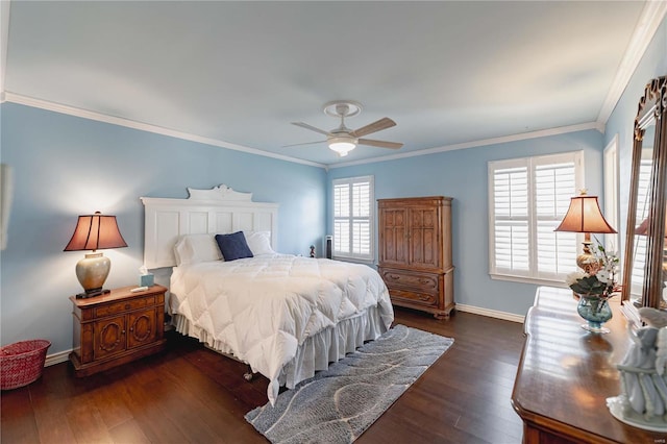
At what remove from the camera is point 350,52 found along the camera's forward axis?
6.53 feet

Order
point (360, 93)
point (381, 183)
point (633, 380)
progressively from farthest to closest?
point (381, 183), point (360, 93), point (633, 380)

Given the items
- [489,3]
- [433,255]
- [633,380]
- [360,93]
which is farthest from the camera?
[433,255]

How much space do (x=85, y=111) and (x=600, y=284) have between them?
4.55 meters

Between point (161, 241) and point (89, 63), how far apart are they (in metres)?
2.03

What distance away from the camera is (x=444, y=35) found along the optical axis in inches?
71.1

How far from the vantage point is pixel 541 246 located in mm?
3725

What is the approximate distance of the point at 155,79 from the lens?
2.37 meters

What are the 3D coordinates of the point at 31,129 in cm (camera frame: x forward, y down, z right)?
(273, -89, -290)

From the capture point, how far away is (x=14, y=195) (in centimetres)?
263

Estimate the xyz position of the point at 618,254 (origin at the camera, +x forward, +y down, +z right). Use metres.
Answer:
(2.58, 0.30, 2.58)

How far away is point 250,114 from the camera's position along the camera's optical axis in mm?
3133

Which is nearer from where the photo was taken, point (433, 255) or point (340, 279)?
point (340, 279)

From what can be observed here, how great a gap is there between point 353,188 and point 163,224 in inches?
132

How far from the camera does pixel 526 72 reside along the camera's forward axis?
2256mm

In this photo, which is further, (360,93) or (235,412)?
(360,93)

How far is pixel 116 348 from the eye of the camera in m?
2.77

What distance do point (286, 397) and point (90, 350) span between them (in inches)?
74.9

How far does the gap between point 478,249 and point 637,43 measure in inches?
113

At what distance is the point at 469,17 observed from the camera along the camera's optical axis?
1640 millimetres

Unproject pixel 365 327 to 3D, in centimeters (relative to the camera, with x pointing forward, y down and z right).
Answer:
(319, 119, 36)

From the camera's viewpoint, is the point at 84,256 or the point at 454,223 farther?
the point at 454,223

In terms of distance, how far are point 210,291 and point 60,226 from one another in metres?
1.66
